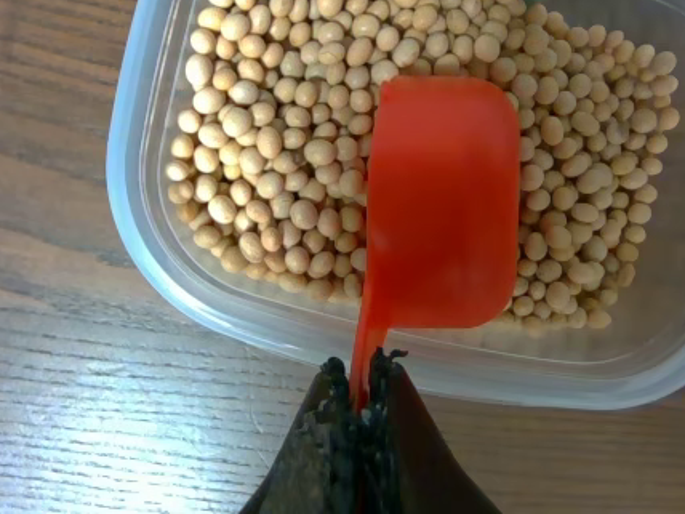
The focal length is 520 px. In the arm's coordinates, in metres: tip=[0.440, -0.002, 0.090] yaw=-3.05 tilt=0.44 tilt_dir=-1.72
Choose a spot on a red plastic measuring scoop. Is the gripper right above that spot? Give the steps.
Red plastic measuring scoop: at (442, 175)
Spot straight below the gripper: (314, 316)
Offset right in the image ≈ 0.021 m
Offset up in the image ≈ 0.045 m
Image right, in the arm's axes = (cos(yaw), sin(yaw)) = (cos(-3.05), sin(-3.05)) = (-0.996, -0.091)
Image up, in the arm's axes = (-sin(yaw), cos(yaw)) = (0.091, -0.996)
Move = offset right · image right + offset up · image up = 0.021 · (-0.996, -0.091) + 0.045 · (0.091, -0.996) = (-0.017, -0.047) m
Target = tip + move = (0.440, -0.002) + (-0.017, -0.047) = (0.423, -0.049) m
Distance to move = √((-0.017)² + (-0.047)²) = 0.050 m
Lined up (within 0.02 m)? 0.050 ≥ 0.02, so no
